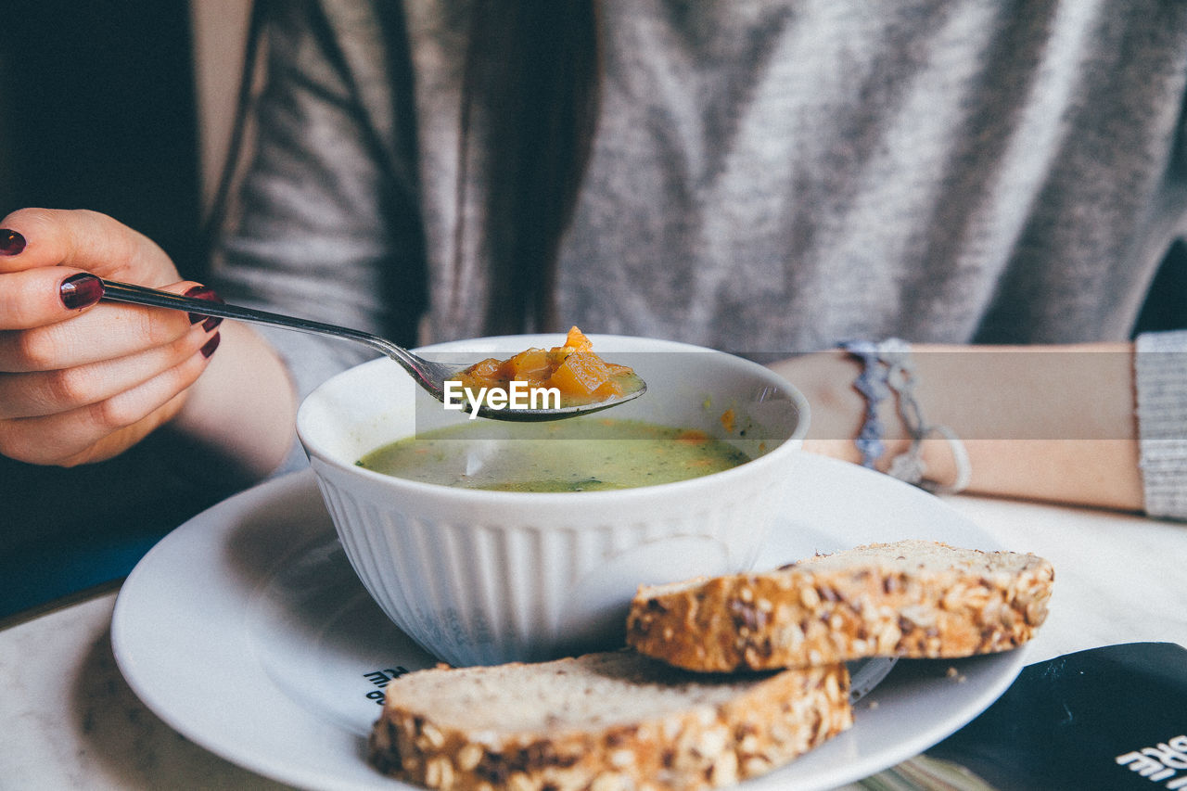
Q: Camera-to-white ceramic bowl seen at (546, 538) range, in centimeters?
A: It's 22cm away.
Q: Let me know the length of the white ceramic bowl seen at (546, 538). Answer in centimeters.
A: About 11cm, I think.
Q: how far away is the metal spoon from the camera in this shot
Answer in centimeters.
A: I'd estimate 31cm.
